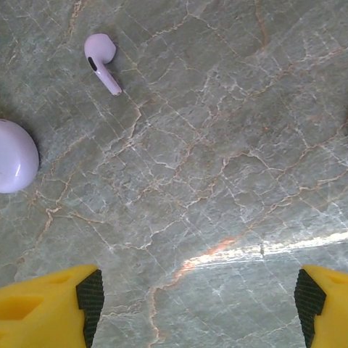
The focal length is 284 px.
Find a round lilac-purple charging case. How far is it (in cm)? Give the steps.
Pixel: (1, 155)
Opposite edges: (1, 119), (1, 193)
Apparent size = 193 - 119 = 74 px
Actual size: about 4.8 cm
Distance = focal length * actual size / apparent size = 284 * 4.8 / 74 = 18.4 cm
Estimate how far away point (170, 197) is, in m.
0.176
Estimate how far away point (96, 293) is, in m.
0.089
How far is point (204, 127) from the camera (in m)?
0.159
